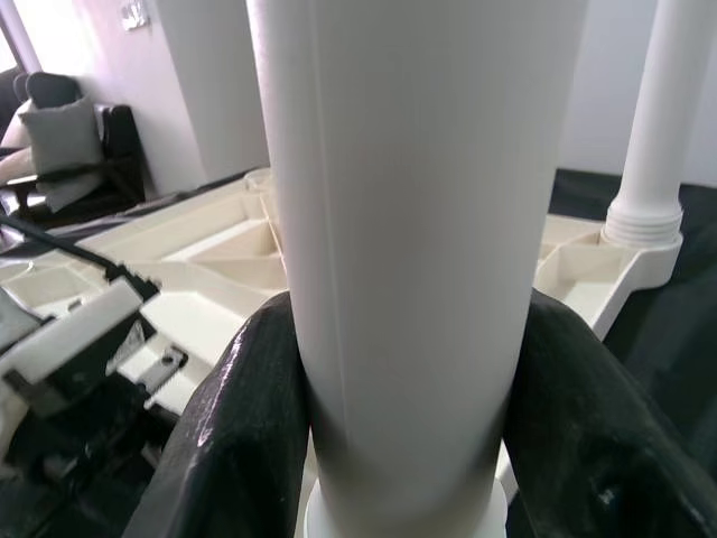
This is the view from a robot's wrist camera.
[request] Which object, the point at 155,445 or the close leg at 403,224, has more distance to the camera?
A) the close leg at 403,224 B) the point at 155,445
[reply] B
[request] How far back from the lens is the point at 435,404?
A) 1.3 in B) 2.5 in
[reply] B
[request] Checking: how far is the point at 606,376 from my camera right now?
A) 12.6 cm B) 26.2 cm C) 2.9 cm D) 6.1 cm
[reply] D
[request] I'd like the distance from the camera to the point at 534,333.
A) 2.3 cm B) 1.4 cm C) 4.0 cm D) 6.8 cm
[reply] D
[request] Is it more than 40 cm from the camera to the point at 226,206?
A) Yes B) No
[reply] A
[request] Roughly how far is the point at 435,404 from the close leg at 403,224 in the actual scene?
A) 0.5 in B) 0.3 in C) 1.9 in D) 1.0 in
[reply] D
